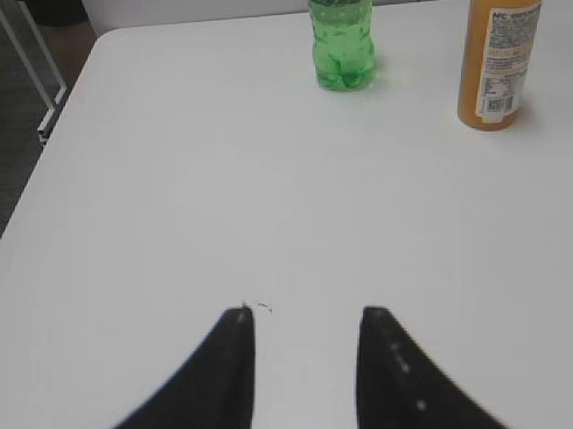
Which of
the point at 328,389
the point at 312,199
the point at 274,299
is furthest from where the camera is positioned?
the point at 312,199

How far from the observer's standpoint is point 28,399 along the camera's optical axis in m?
0.376

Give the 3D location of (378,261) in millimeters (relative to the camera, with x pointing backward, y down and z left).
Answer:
(-420, 35, -68)

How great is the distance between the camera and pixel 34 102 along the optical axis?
1.682m

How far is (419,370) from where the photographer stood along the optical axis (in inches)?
3.60

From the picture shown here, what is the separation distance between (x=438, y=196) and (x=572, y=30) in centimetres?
28.2

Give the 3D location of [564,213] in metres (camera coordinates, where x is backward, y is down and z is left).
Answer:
(-0.432, -0.001, -0.210)

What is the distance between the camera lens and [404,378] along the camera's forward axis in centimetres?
8.9

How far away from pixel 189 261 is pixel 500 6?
296 millimetres

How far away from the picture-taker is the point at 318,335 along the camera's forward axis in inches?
15.19

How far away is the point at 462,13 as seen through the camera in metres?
0.633

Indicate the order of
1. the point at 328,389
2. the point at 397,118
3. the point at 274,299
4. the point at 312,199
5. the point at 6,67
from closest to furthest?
1. the point at 328,389
2. the point at 274,299
3. the point at 312,199
4. the point at 397,118
5. the point at 6,67

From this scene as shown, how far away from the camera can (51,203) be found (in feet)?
1.613

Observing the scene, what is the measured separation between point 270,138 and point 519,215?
22.3cm

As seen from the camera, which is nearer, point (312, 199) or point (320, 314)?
point (320, 314)

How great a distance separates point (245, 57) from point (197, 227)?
238mm

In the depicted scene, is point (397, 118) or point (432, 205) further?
point (397, 118)

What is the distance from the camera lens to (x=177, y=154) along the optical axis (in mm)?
519

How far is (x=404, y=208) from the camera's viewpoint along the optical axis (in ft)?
1.480

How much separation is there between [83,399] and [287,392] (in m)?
0.130

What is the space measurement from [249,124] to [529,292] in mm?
285

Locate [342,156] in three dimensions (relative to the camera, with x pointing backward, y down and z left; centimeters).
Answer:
(-49.7, -5.1, -4.9)

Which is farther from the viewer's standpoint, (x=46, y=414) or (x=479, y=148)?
(x=479, y=148)
